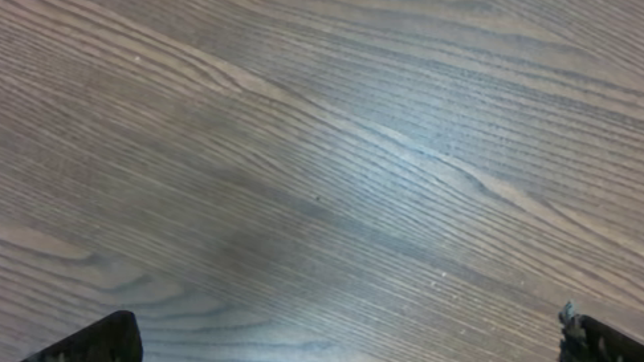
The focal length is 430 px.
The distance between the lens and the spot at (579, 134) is 33 centimetres.
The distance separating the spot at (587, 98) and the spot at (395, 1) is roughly 17 centimetres.
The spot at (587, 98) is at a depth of 32 centimetres.
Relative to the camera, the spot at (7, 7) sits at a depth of 31 centimetres.
